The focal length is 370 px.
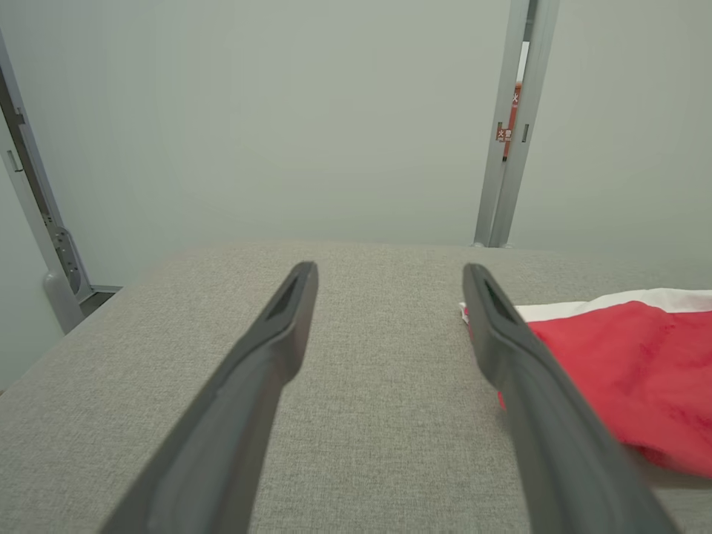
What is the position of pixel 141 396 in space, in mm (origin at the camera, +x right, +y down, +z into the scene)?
(-161, 97, 279)

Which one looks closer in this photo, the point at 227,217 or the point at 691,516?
the point at 691,516

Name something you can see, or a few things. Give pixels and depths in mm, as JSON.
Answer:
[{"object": "shorts", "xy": [679, 371], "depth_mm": 259}]

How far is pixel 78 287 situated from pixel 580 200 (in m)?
1.216

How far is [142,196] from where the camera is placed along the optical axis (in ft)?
2.717

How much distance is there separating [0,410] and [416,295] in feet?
1.180

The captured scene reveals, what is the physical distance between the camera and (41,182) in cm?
83.4

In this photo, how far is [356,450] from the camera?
9.28 inches

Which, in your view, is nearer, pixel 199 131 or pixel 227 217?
pixel 199 131

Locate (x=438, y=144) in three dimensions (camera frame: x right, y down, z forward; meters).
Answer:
(0.167, -0.247, 0.712)

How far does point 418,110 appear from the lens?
2.248ft

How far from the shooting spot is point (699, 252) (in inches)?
30.21

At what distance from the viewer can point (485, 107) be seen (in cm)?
67.1

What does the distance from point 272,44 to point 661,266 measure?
722 mm

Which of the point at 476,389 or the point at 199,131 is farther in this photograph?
the point at 199,131

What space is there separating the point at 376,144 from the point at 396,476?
24.78 inches

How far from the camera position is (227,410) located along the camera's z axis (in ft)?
0.213

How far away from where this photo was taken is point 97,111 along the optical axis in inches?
29.22
